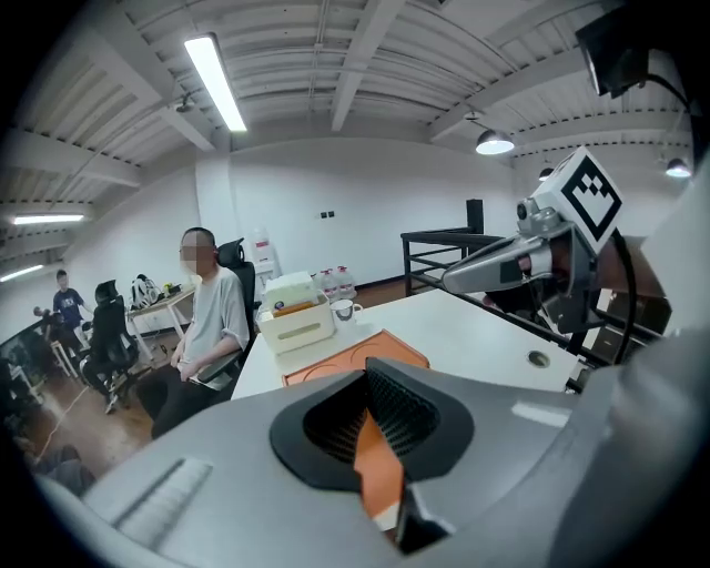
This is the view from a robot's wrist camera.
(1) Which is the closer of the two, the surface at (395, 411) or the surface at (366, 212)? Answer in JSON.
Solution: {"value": "surface at (395, 411)"}
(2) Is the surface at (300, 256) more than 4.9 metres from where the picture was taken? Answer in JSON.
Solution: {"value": false}
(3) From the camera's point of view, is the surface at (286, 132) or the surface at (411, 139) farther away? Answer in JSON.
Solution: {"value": "surface at (411, 139)"}
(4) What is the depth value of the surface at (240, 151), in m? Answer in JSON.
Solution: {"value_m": 1.76}
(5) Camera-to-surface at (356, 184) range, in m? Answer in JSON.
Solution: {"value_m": 2.36}
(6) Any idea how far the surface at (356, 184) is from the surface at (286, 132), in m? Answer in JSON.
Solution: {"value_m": 1.35}
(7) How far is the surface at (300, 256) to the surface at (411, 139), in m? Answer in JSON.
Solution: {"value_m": 2.81}
